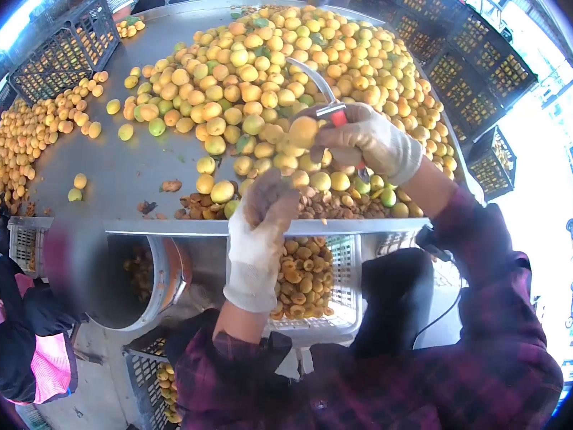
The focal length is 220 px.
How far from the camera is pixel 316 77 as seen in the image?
0.207 meters

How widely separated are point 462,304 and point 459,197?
0.151 meters

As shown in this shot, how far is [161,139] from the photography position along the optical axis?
443mm

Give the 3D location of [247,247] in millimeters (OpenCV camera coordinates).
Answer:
(-39, 34, 220)

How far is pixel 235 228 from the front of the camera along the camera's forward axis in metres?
0.240

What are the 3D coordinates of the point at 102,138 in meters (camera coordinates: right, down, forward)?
(-0.511, -0.210, 0.423)

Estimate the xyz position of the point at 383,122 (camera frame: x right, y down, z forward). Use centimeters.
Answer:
(11.2, -10.6, 22.0)

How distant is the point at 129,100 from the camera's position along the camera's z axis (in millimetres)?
415

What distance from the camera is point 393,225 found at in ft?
1.387

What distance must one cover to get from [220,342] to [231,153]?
0.369m

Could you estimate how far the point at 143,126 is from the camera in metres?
0.451

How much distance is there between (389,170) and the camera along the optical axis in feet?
0.818

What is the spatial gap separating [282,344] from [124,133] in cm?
56.0

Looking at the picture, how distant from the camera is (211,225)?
354mm

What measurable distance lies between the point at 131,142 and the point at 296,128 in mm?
447

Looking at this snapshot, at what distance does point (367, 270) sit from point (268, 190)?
42.9 centimetres

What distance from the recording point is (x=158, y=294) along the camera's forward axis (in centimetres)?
40.2
